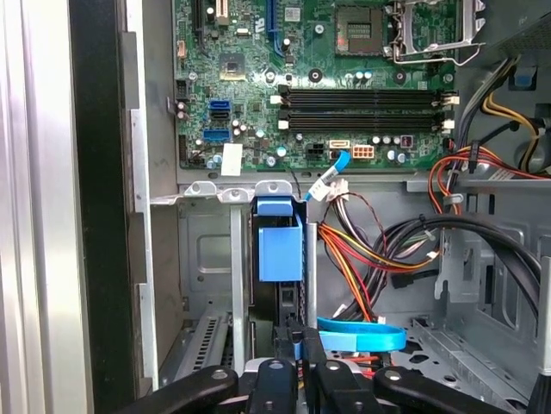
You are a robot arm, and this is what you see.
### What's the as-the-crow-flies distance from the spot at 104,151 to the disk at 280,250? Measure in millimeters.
About 89mm apart.

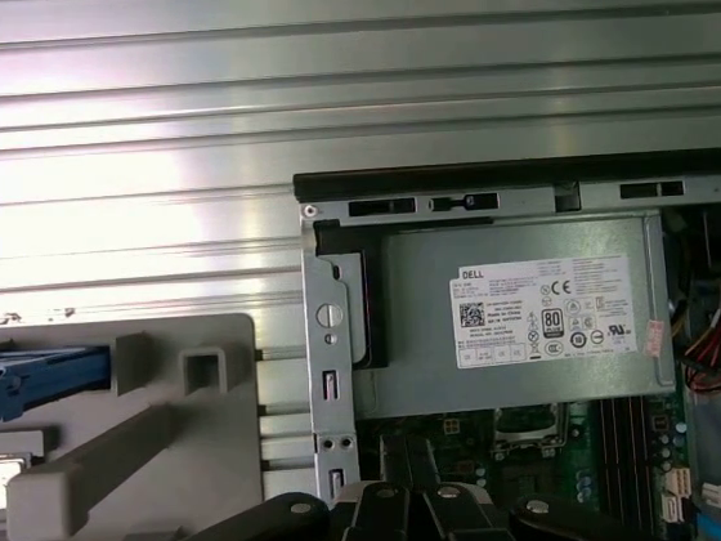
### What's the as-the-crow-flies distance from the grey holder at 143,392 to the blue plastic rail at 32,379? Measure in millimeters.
About 115mm apart.

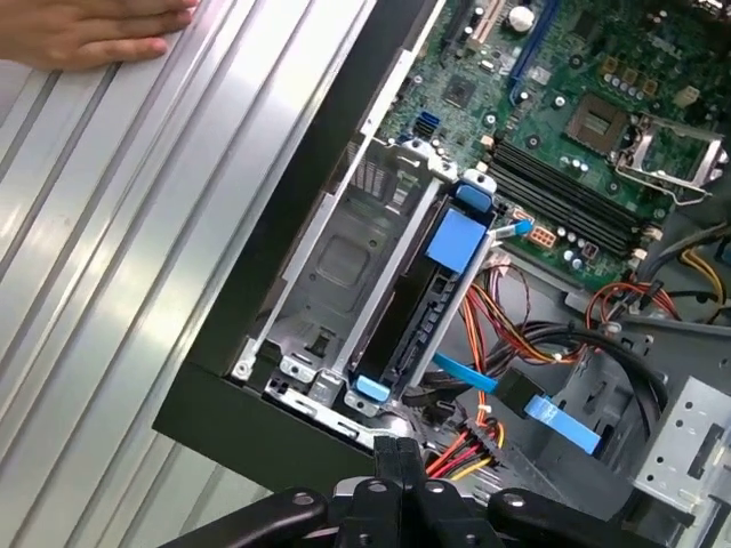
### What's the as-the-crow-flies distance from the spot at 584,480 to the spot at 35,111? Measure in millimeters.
About 512mm apart.

